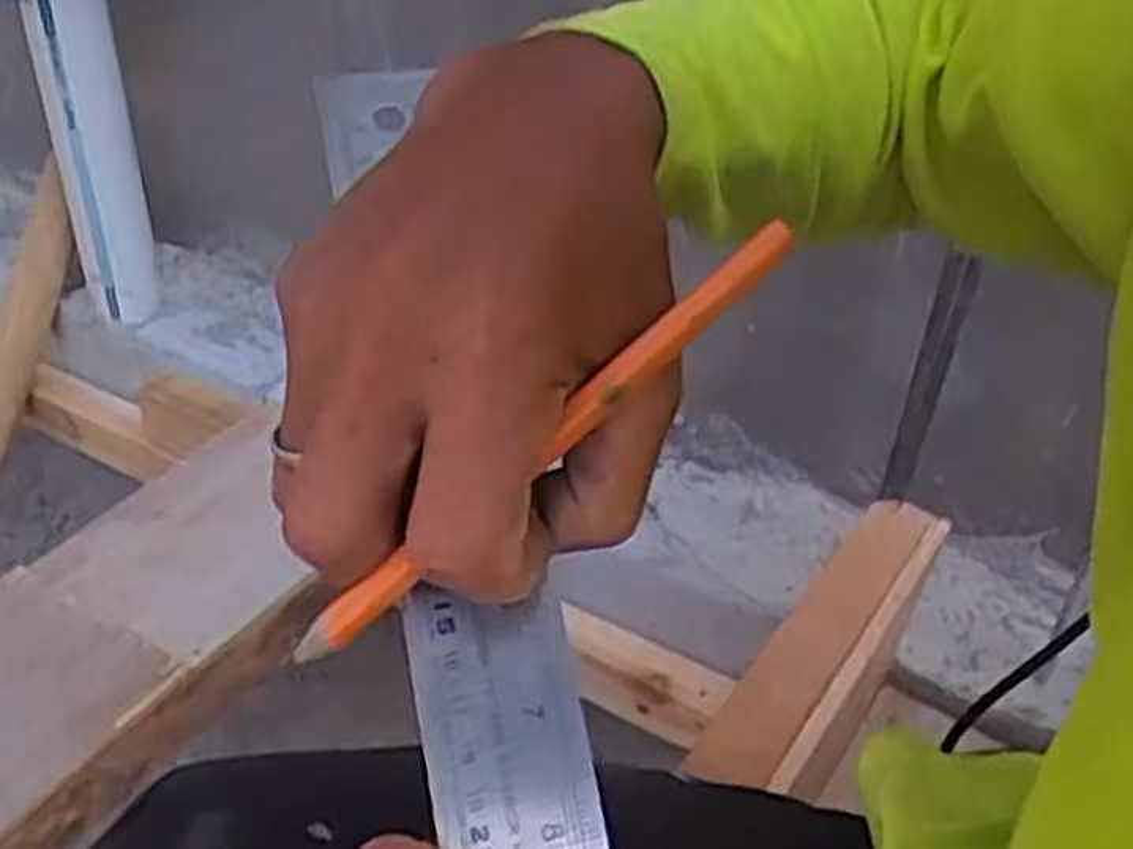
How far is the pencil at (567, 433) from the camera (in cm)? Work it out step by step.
Edges: (299, 660), (789, 230)
True span across the line of sight ≈ 14.0 cm
Span in the image = √((789 - 299)² + (660 - 230)²) = 652 px
Focal length ≈ 1210 px
Depth = focal length × true span / span in the image = 1210 × 14.0 / 652 = 26.0 cm
